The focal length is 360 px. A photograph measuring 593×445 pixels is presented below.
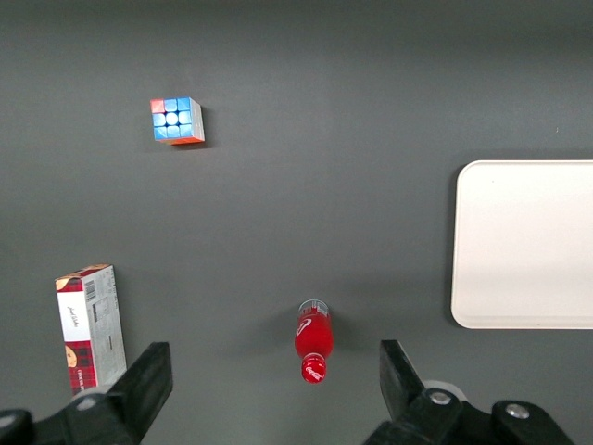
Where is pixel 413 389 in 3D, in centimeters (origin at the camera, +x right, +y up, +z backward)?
(3.6, -5.1, -11.1)

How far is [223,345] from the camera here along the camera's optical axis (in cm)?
59.5

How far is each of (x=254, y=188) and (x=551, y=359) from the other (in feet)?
1.822

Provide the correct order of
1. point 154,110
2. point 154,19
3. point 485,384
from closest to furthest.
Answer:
point 154,110
point 154,19
point 485,384

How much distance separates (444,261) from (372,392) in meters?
0.247

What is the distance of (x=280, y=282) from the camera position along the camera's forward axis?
1.902ft

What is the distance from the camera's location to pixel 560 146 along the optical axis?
1.781 feet

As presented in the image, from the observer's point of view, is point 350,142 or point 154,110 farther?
point 350,142

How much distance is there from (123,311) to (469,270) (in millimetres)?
565

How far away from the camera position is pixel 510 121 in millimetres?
541

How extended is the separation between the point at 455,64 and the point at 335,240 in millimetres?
319

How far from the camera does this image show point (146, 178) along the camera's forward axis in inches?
22.28

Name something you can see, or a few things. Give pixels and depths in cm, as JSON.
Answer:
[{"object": "red cookie box", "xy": [91, 326], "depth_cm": 52.3}]

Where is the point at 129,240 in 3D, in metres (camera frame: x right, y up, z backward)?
(-0.275, -0.021, -0.579)

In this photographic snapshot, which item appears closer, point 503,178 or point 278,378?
point 503,178

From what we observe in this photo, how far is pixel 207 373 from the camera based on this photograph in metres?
0.602

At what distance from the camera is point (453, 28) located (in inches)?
20.78

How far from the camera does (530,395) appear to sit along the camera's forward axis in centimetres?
59.0
